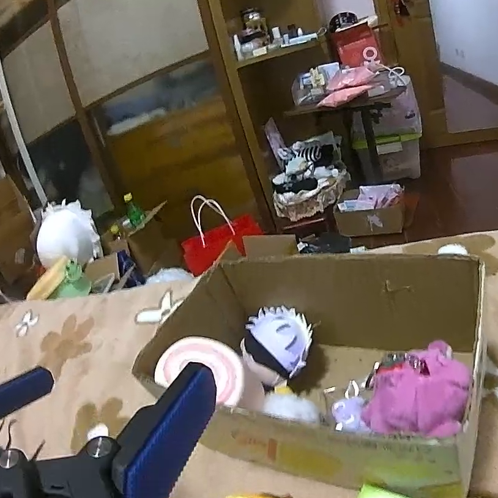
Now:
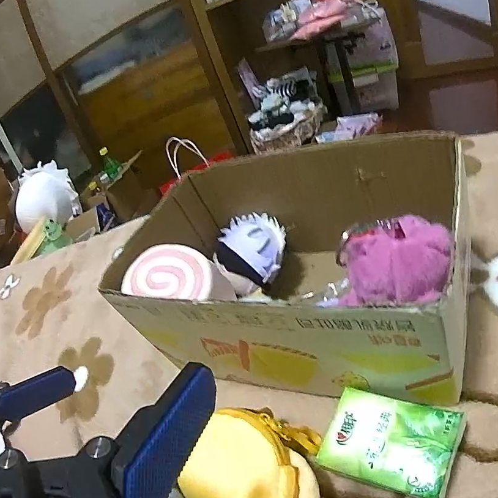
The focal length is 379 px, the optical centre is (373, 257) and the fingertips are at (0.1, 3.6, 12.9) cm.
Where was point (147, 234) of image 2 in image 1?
[178, 321]
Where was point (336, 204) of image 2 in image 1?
[362, 308]
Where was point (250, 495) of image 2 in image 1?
out of view
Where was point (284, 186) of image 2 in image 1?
[312, 286]
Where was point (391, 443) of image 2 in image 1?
out of view
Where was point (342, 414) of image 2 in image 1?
out of view
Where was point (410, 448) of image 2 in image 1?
out of view
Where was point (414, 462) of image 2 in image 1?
out of view
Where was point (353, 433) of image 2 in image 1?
out of view
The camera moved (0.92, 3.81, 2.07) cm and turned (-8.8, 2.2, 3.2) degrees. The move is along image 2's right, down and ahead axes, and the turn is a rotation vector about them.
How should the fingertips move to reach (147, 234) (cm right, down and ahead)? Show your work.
Same point in image 1: (178, 321)
Lens distortion: too large to triangulate
Depth by eye ≈ 26.6 cm
Right of the camera ≈ -18.3 cm
Down from the camera ≈ -1.9 cm
From the fingertips = (right, down, depth) - fingertips = (-18.3, -1.9, 26.6) - (0.1, 3.6, 12.9) = (-18.4, -5.5, 13.7) cm
Between the fingers? no
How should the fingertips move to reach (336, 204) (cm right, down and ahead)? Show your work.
Same point in image 1: (362, 308)
Lens distortion: small
With the camera's turn undone = (362, 308) rotated by (8.8, -2.2, -3.2) degrees = (349, 250)
Disparity in y = 250 - 204 = 46 px
Pixels from centre = 250 - 257 = -7 px
Depth = (focal length * move down - pixels from centre * move ahead) / disparity = (379 * 3.81 - (-7) * 2.07) / 46 = (1443.99 - (-14.49)) / 46 = 1458.48 / 46 = 31.7 cm
Right of the camera = (x - centre x) * depth / focal length = (336 - 373) * 31.7 / 379 = -3.1 cm
Down from the camera = (y - centre y) * depth / focal length = (204 - 257) * 31.7 / 379 = -4.4 cm
From the fingertips = (right, down, depth) - fingertips = (-3.1, -4.4, 31.7) - (0.1, 3.6, 12.9) = (-3.2, -8.0, 18.8) cm
Between the fingers? no
